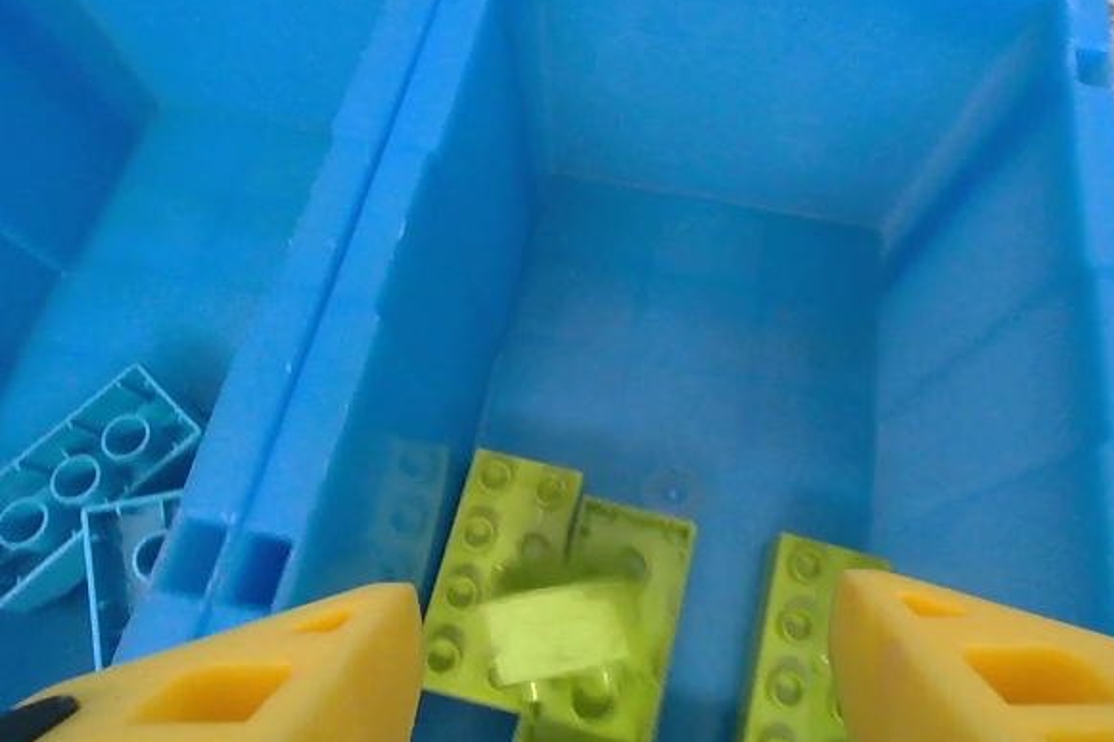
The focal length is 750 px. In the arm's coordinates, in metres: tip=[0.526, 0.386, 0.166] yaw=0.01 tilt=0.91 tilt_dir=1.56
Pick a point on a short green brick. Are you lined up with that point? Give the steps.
Short green brick: at (589, 725)
Going straight down, the gripper lands at: (613, 655)
Gap right in the image: about -0.006 m
Gap up in the image: about -0.015 m
Image right, in the arm's axes = (cos(yaw), sin(yaw)) = (cos(0.01), sin(0.01)) = (1.000, 0.010)
Image up, in the arm's axes = (-sin(yaw), cos(yaw)) = (-0.010, 1.000)
Move = gap right * image right + gap up * image up = -0.006 * (1.000, 0.010) + (-0.015) * (-0.010, 1.000) = (-0.006, -0.015) m
New position = tip + move = (0.526, 0.386) + (-0.006, -0.015) = (0.520, 0.371) m
Distance to move = sqrt((-0.006)^2 + (-0.015)^2) = 0.016 m
Lined up (within 0.02 m)? 0.016 < 0.02, so yes
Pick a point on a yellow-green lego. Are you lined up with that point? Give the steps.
Yellow-green lego: at (518, 501)
Going straight down, the gripper lands at: (613, 655)
Gap right in the image: about -0.026 m
Gap up in the image: about 0.041 m
Image right, in the arm's axes = (cos(yaw), sin(yaw)) = (cos(0.01), sin(0.01)) = (1.000, 0.010)
Image up, in the arm's axes = (-sin(yaw), cos(yaw)) = (-0.010, 1.000)
Move = gap right * image right + gap up * image up = -0.026 * (1.000, 0.010) + 0.041 * (-0.010, 1.000) = (-0.026, 0.041) m
New position = tip + move = (0.526, 0.386) + (-0.026, 0.041) = (0.500, 0.427) m
Distance to move = sqrt((-0.026)^2 + 0.041^2) = 0.049 m
Lined up (within 0.02 m)? 0.049 >= 0.02, so no
